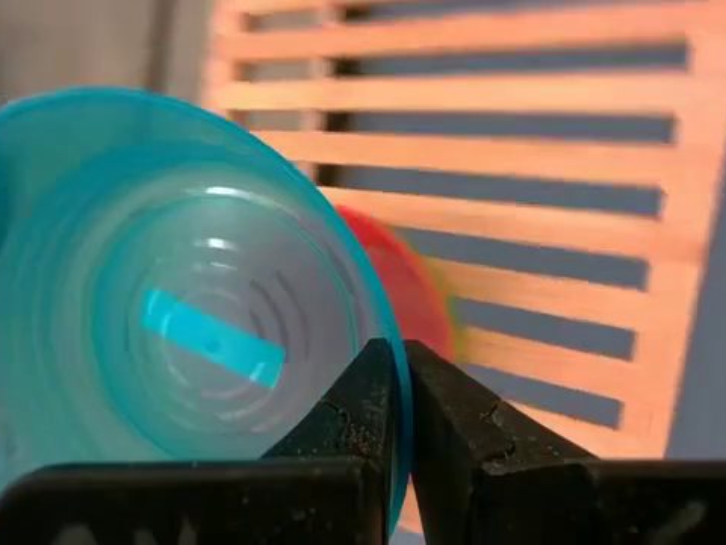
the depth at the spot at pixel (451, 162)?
22.3 centimeters.
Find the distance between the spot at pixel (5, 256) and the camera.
13.3 centimeters.
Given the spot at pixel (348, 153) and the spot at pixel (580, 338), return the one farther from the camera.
The spot at pixel (348, 153).
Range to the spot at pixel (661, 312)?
18.4 centimeters.
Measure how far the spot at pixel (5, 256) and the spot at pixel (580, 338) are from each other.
20.7 centimeters.
